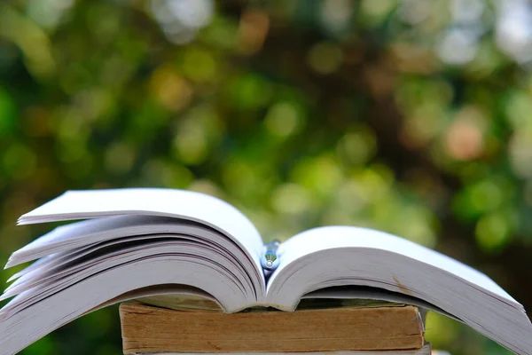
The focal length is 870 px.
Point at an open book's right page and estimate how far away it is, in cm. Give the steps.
Position in the image: (377, 242)
Opposite edges: (281, 244), (515, 301)
Apparent size = sqrt((515 - 281)^2 + (301 - 244)^2) = 241 px
True size: about 13.3 cm
Distance from the camera = focal length * true size / apparent size = 870 * 13.3 / 241 = 48.0 cm
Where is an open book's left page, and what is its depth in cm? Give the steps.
Position in the image: (151, 208)
Opposite edges: (23, 215), (252, 224)
Apparent size = sqrt((252 - 23)^2 + (224 - 215)^2) = 229 px
True size: about 12.4 cm
Distance from the camera = focal length * true size / apparent size = 870 * 12.4 / 229 = 47.1 cm
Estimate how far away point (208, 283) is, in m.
0.458
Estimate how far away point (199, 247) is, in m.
0.455
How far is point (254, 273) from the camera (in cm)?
45.1
